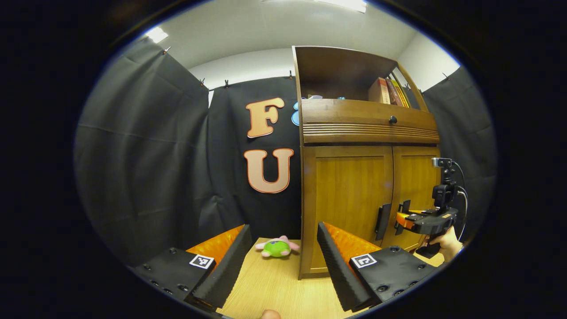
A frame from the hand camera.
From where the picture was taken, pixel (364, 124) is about 30.3 centimetres away.
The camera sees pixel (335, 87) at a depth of 66.9 centimetres.
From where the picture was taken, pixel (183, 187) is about 71.8 centimetres away.
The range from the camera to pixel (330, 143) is 32.2 centimetres.
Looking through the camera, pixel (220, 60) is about 98.1 centimetres away.
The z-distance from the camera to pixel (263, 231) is 90.4 centimetres.
